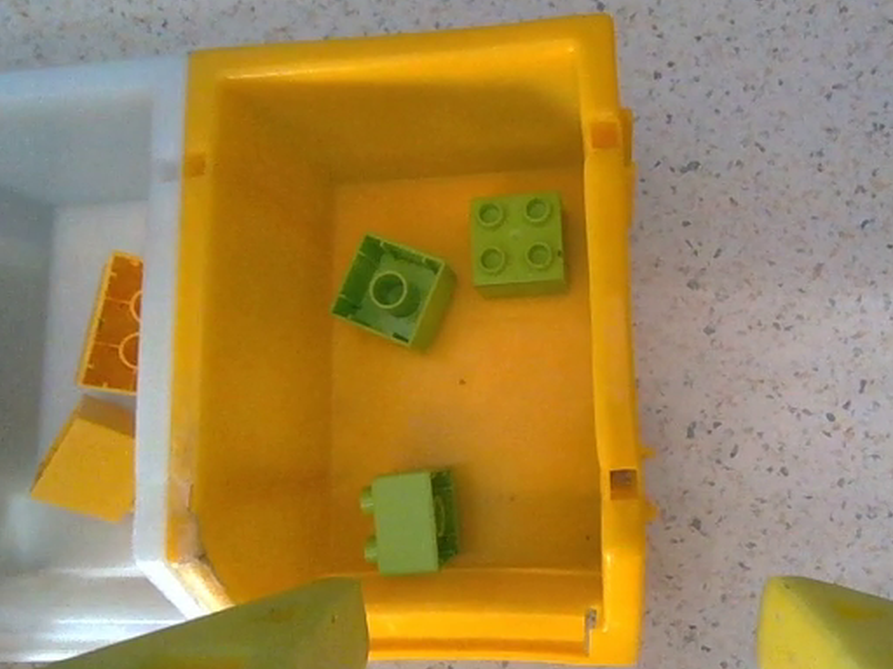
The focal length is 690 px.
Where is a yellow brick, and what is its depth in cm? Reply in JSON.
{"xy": [84, 476], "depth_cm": 23.5}
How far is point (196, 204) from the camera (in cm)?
18.5
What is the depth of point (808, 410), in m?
0.235
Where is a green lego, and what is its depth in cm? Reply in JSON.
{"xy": [515, 230], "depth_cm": 23.1}
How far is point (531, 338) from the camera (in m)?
0.246
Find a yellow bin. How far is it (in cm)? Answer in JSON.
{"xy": [328, 143], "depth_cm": 22.4}
